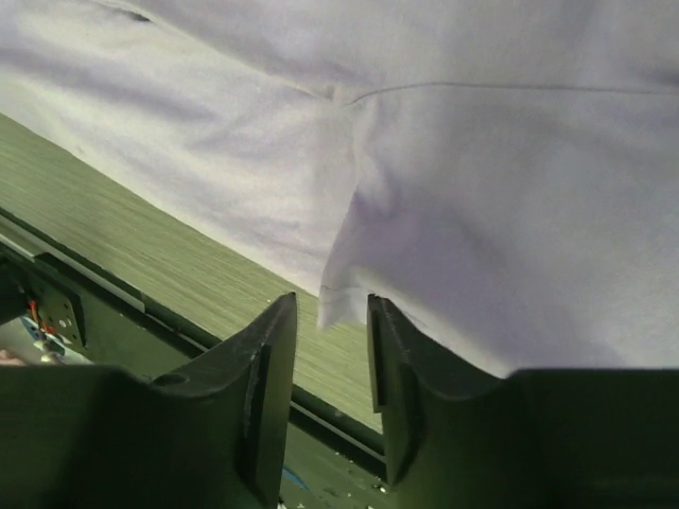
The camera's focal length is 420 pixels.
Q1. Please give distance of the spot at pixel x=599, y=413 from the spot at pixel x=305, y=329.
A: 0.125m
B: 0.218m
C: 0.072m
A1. B: 0.218m

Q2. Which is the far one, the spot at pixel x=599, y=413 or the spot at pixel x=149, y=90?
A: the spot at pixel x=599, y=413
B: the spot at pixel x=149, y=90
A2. B: the spot at pixel x=149, y=90

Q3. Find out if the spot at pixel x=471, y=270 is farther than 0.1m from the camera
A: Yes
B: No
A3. A: Yes

